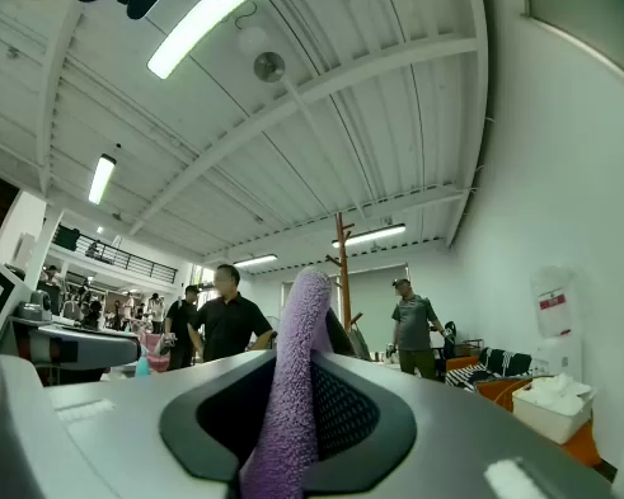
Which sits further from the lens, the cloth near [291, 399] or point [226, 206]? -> The farther one is point [226, 206].
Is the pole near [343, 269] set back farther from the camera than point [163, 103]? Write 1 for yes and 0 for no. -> 0
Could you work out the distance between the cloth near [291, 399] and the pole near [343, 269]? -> It's about 0.87 m.
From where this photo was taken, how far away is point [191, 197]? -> I'd estimate 2.49 m.
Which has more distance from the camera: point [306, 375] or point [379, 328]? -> My answer is point [379, 328].
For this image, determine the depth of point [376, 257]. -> I'd estimate 4.56 m.
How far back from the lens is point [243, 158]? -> I'd say 2.00 m.
